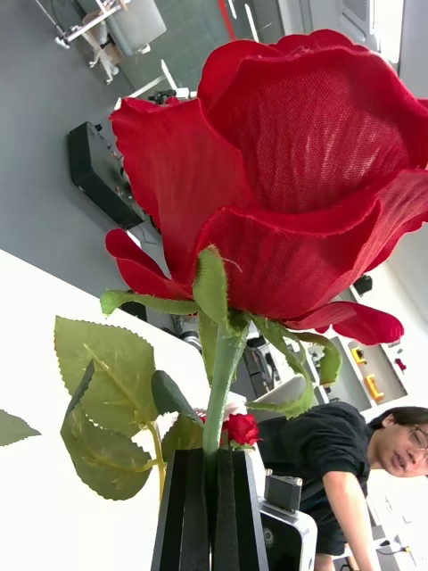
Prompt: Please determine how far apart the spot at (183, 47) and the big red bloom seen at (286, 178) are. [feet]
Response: 18.0

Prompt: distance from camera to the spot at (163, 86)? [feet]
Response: 16.1

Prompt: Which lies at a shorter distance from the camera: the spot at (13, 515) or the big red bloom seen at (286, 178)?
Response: big red bloom seen at (286, 178)

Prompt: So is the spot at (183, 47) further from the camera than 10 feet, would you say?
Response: Yes.

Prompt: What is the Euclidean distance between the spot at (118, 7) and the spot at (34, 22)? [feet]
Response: 3.5

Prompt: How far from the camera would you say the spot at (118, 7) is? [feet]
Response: 11.9

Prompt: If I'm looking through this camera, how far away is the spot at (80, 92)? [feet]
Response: 10.9

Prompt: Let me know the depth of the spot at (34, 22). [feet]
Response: 9.8

